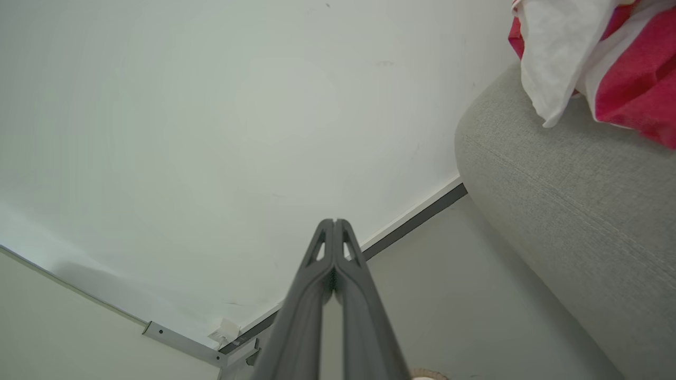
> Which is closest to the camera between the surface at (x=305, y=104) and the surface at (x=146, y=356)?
The surface at (x=305, y=104)
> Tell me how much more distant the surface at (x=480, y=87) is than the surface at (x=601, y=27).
Approximately 43.4 cm
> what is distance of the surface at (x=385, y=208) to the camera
Approximately 75.9 cm
